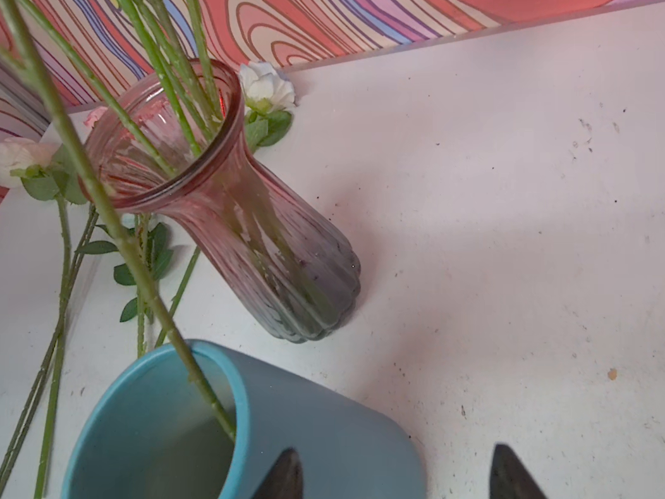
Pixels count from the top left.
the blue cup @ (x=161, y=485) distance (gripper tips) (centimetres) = 13.4
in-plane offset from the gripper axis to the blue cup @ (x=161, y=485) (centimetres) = left 9.6, down 8.0
